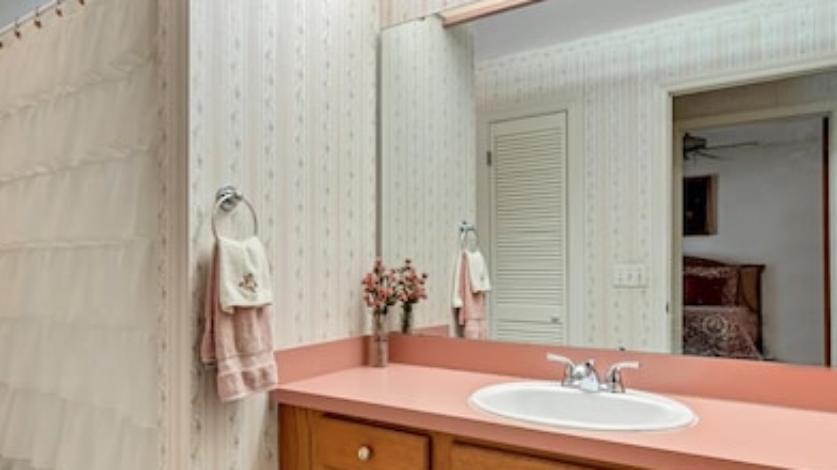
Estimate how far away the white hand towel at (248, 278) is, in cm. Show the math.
Opposite edges: (246, 237), (246, 308)
Physical size ≈ 18.7 cm
Size in the image = 308 - 237 = 71 px
Focal length ≈ 620 px
Depth = focal length * physical size / size in the image = 620 * 18.7 / 71 = 163.3 cm
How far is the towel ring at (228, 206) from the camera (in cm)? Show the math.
Opposite edges: (217, 189), (259, 234)
Physical size ≈ 16.5 cm
Size in the image = sqrt((259 - 217)^2 + (234 - 189)^2) = 62 px
Depth = focal length * physical size / size in the image = 620 * 16.5 / 62 = 165.0 cm
